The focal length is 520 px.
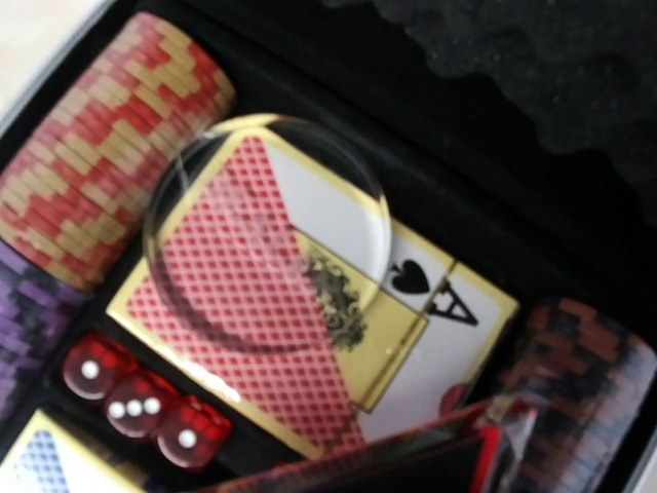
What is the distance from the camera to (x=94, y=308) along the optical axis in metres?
0.13

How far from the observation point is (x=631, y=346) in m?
0.12

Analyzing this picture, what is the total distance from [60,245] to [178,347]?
0.128 ft

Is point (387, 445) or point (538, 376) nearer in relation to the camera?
point (387, 445)

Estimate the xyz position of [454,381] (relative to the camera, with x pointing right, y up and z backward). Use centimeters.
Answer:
(3.4, -3.5, -13.2)

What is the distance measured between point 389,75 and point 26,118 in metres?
0.10

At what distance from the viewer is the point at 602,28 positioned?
8.1cm

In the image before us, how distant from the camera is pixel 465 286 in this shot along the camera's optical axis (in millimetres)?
137

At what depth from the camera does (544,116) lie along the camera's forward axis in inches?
4.74

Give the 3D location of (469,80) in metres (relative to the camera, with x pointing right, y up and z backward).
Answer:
(0.037, 0.042, -0.127)

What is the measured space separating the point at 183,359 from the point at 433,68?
0.321 feet

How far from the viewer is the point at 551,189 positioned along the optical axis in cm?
12.7

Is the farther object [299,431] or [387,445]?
[299,431]

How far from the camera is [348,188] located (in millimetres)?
136

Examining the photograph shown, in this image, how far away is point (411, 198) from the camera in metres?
0.14

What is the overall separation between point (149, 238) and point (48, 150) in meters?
0.03

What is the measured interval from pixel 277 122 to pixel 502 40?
0.06m

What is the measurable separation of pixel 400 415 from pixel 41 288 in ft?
0.31

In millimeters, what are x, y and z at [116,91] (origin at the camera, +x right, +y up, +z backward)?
(-51, 38, -122)

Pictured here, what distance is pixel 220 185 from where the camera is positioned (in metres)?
0.14

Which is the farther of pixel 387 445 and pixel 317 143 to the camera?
pixel 317 143
